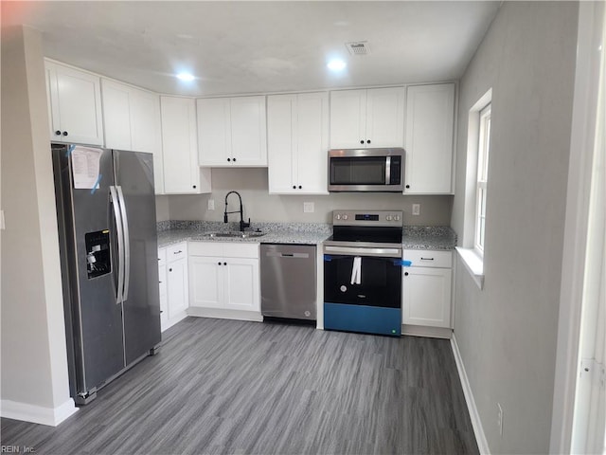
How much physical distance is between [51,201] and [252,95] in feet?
7.55

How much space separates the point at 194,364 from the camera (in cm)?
311

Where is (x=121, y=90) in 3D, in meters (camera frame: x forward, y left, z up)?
(3.45, 1.65, 1.25)

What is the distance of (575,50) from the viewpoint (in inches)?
40.3

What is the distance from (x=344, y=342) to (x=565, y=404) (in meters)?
2.56

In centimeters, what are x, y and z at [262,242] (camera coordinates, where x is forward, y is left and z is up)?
(385, 41, -15)

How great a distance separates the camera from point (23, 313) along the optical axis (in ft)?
7.81

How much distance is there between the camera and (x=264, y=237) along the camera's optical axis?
398cm

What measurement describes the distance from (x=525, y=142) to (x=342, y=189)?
2.38 meters

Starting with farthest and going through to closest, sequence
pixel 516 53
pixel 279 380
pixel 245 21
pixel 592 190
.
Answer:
1. pixel 279 380
2. pixel 245 21
3. pixel 516 53
4. pixel 592 190

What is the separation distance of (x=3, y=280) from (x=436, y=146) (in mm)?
3564

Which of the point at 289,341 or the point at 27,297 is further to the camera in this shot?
the point at 289,341

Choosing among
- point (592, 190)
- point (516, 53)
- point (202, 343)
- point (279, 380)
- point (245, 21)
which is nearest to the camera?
point (592, 190)

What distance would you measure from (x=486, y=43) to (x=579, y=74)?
1557 millimetres

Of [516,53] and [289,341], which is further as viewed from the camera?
[289,341]

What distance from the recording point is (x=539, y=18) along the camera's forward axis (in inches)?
53.2

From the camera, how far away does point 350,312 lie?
3658 mm

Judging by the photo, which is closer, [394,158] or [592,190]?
[592,190]

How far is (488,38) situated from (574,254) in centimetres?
177

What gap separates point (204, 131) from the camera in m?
4.16

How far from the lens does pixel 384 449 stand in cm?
211

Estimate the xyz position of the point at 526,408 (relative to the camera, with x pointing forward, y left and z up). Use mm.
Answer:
(1350, -799, -644)

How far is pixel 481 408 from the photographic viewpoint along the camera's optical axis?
6.99 feet
